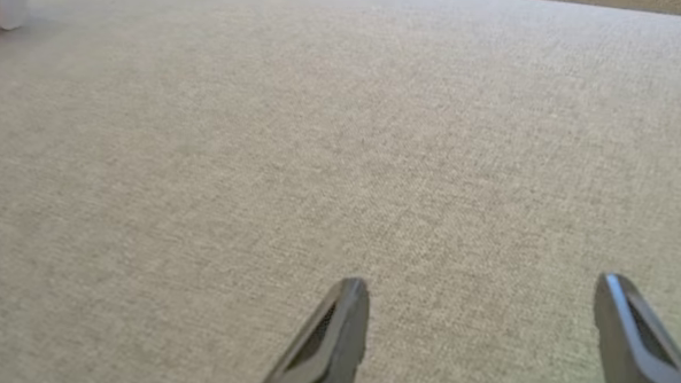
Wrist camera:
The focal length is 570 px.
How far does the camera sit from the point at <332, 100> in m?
0.22 m

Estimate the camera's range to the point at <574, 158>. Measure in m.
0.16 m

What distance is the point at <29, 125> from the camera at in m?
0.23 m

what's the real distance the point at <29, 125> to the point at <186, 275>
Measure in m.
0.12 m

